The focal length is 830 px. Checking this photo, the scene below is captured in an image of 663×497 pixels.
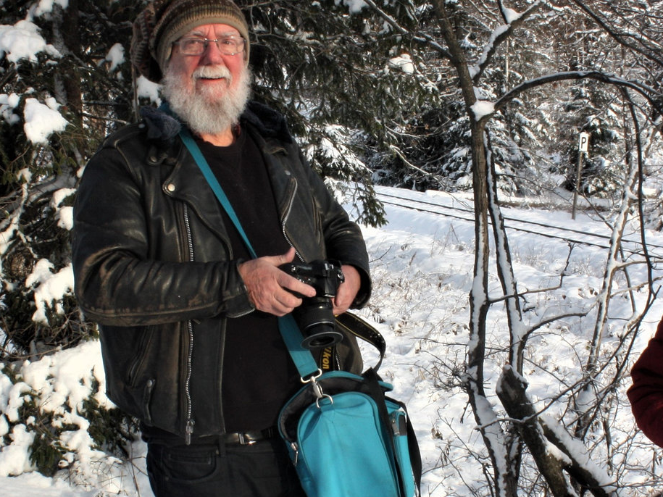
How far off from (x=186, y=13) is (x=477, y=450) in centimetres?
421

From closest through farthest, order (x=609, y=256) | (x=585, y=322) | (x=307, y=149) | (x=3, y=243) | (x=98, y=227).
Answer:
(x=98, y=227)
(x=609, y=256)
(x=3, y=243)
(x=307, y=149)
(x=585, y=322)

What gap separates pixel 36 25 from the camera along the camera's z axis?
4.70m

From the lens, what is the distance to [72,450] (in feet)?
15.1

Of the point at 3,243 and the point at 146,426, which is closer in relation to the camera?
the point at 146,426

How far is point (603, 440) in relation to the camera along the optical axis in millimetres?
3661

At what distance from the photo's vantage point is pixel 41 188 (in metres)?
4.69

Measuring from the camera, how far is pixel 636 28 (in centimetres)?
330

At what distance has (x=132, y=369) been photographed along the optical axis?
203 centimetres

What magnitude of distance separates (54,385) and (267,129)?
9.10 feet

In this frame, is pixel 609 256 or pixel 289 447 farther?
pixel 609 256

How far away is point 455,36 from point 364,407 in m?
1.61

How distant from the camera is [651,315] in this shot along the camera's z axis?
900 cm

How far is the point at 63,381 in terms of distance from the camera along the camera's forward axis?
454 cm

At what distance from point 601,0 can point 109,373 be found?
7.72ft

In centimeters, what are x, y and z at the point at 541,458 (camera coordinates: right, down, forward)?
(84, 84, 323)

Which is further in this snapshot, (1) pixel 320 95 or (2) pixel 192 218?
(1) pixel 320 95

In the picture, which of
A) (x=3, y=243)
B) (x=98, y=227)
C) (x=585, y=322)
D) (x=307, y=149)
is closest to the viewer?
(x=98, y=227)

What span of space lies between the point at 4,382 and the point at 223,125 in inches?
116

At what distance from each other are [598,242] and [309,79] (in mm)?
7936

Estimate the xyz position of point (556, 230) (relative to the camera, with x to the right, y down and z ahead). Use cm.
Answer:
(348, -26, 1285)

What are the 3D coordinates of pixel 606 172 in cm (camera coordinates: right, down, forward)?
(353, -95, 1073)

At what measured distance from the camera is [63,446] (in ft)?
14.9
